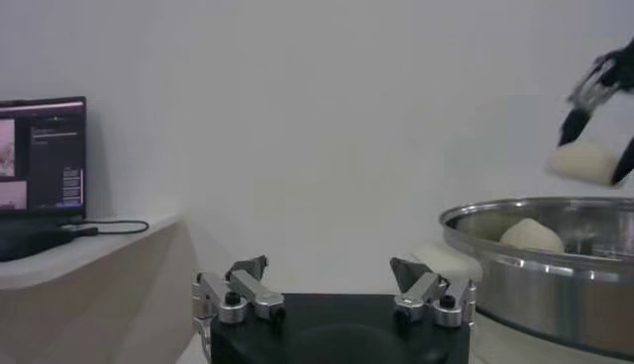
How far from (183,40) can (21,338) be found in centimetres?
79.8

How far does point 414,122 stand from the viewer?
666mm

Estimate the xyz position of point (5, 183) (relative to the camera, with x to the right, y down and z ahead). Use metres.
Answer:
(-0.656, 0.001, 0.677)

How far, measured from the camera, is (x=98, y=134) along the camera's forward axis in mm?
710

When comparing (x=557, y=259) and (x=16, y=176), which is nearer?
(x=557, y=259)

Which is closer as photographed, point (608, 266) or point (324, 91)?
point (608, 266)

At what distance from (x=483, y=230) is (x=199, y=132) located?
57.3 cm

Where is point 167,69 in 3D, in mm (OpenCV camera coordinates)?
(-321, -242, 690)

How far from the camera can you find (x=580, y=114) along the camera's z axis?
1.250ft

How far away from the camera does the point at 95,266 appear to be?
29.01 inches

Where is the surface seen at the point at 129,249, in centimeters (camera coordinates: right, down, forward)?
(-42.5, 15.0, 72.7)

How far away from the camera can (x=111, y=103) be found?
0.70 meters

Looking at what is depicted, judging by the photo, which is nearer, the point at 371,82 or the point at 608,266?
the point at 608,266

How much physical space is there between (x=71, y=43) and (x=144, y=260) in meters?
0.50

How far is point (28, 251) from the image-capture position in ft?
1.41

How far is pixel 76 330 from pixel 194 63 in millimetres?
678

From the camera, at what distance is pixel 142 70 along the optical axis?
0.69m

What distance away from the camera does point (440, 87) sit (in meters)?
0.66

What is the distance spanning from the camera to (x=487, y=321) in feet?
1.03

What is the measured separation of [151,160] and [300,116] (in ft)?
1.12

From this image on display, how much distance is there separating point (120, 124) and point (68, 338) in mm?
524
